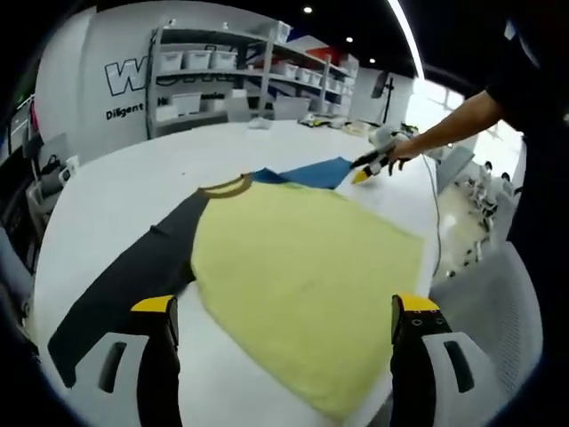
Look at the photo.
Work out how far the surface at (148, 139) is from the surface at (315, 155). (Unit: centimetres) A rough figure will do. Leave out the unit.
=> 234
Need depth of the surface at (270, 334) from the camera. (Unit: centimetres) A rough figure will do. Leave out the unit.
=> 17
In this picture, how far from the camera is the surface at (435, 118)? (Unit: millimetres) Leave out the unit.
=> 3645
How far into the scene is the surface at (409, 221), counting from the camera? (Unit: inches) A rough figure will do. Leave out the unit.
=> 15
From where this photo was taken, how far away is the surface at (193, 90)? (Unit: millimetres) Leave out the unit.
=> 1965
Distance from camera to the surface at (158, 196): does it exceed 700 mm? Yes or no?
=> No.
